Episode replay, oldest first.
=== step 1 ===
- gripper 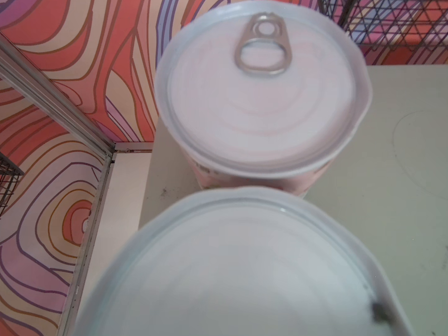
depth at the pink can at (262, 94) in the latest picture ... 2.9 in
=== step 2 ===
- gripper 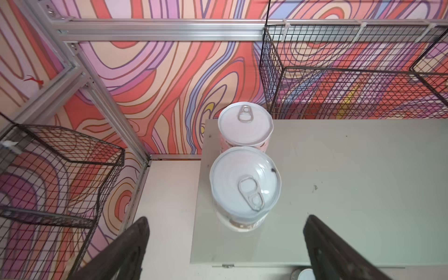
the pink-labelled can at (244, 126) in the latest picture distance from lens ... 8.3 in
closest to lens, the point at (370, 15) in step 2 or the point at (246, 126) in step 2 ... The point at (246, 126) in step 2
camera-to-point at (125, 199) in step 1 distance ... 20.3 in
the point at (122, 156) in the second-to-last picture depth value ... 22.2 in
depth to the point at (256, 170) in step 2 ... 6.8 in
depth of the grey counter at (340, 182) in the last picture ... 9.0 in
